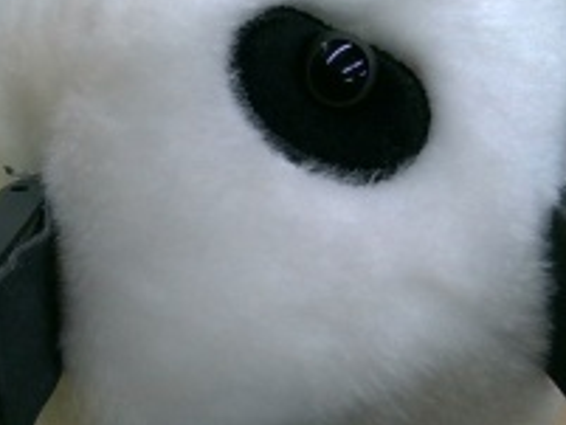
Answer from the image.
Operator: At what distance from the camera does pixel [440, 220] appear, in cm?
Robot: About 7.3 centimeters.
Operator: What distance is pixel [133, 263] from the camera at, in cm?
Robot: About 7.2 centimeters.
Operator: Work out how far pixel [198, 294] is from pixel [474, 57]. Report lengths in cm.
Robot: About 4.3 centimeters.
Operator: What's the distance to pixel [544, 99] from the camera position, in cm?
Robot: About 7.6 centimeters.
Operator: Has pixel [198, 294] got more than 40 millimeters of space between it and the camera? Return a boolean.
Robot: True
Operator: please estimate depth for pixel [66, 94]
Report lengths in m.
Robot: About 0.077 meters.
